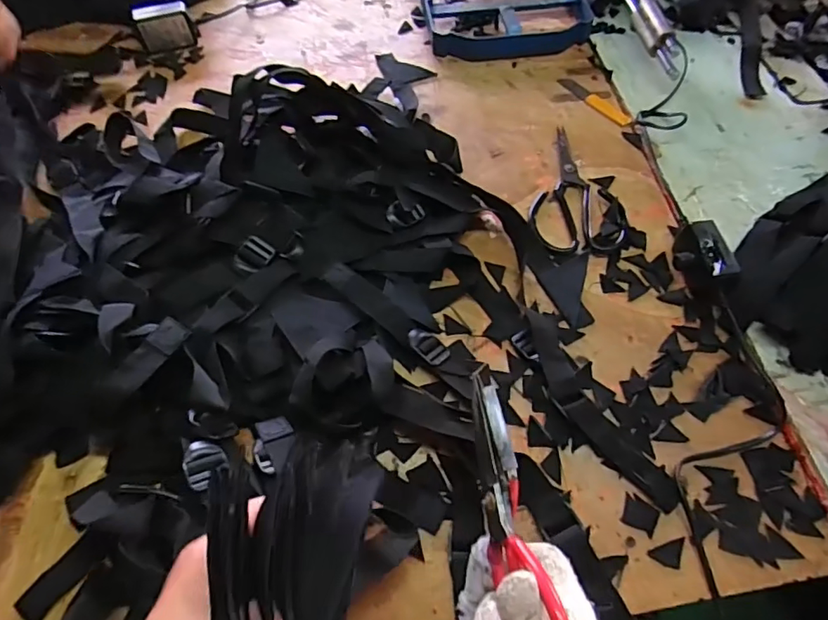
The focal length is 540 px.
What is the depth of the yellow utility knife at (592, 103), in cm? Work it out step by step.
Opposite edges: (560, 78), (630, 125)
Actual size parallel to the image plane ≈ 10.4 cm
Size in the image = √((630 − 560)² + (125 − 78)²) = 84 px
Depth = focal length × actual size ÷ size in the image = 540 × 10.4 ÷ 84 = 66.9 cm
